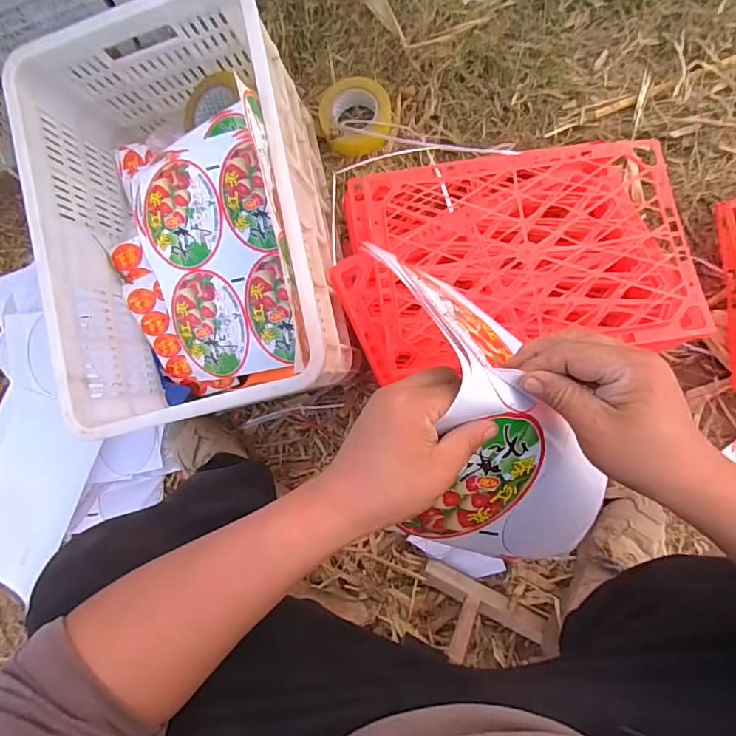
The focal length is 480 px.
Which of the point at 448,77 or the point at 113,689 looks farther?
the point at 448,77

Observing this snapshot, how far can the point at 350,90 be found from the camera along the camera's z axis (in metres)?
0.820

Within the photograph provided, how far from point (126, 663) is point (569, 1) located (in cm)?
104.4

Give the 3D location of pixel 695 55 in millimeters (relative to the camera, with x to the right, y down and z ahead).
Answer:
(515, -493, 760)

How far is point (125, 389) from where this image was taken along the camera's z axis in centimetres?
71.9

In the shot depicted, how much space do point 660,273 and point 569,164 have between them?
0.637 ft

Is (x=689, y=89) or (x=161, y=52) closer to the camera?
(x=161, y=52)

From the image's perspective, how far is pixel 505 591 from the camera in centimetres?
77.8

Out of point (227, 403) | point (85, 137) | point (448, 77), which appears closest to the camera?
point (227, 403)

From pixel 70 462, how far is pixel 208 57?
77.8cm

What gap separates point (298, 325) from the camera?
0.565 meters

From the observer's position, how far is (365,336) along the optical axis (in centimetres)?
70.6

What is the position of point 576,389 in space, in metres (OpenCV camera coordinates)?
(0.140, 0.014, 0.328)

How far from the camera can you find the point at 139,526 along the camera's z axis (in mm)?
435

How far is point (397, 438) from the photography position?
315 millimetres

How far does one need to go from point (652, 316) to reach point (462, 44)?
547 mm

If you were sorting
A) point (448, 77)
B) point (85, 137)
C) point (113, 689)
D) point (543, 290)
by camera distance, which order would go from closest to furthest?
point (113, 689) < point (543, 290) < point (85, 137) < point (448, 77)

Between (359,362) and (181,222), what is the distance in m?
0.350

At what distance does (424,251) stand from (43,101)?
22.42 inches

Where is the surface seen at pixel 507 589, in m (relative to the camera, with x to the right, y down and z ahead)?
(0.220, 0.350, 0.775)

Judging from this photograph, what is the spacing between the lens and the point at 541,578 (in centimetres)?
76.6

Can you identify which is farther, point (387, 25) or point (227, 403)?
point (387, 25)

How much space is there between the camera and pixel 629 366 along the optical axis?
0.310 m
